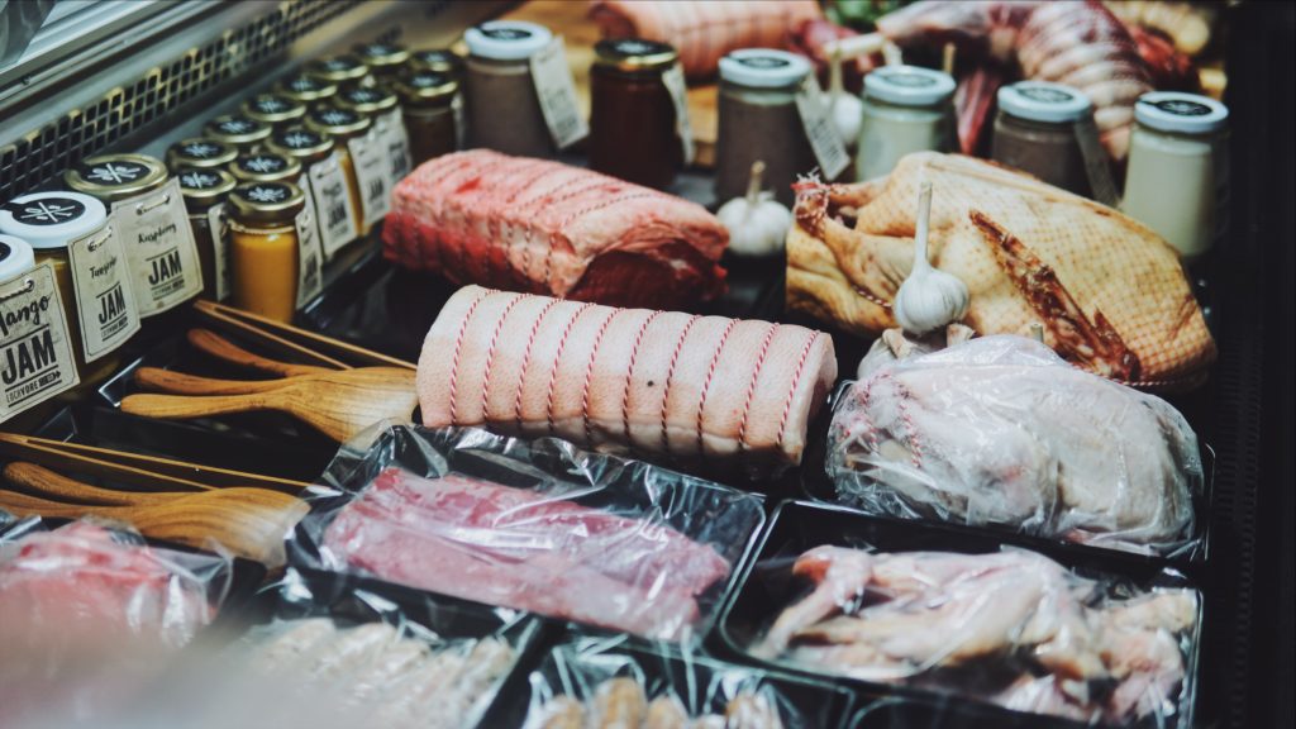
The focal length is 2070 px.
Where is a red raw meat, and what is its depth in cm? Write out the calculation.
Position in the image: (527, 551)
Endpoints: (339, 515), (720, 577)
Span in pixels = sqrt((720 - 339)^2 + (577 - 515)^2) = 386 px
Actual span ≈ 19.8 cm
Depth = focal length * actual span / span in pixels = 2070 * 19.8 / 386 = 106.2 cm
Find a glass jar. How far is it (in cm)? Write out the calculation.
Position in the image: (1178, 168)
Endpoints: (1173, 91), (1185, 260)
Span in pixels = sqrt((1185 - 1173)^2 + (260 - 91)^2) = 169 px
Actual span ≈ 11.3 cm
Depth = focal length * actual span / span in pixels = 2070 * 11.3 / 169 = 138.4 cm
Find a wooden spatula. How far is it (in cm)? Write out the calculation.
Position in the image: (299, 399)
Endpoints: (122, 404), (418, 396)
Span in pixels = sqrt((418 - 122)^2 + (404 - 396)^2) = 296 px
Actual span ≈ 17.1 cm
Depth = focal length * actual span / span in pixels = 2070 * 17.1 / 296 = 119.6 cm
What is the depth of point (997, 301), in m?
1.23
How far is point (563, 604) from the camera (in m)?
1.02
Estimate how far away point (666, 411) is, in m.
1.14
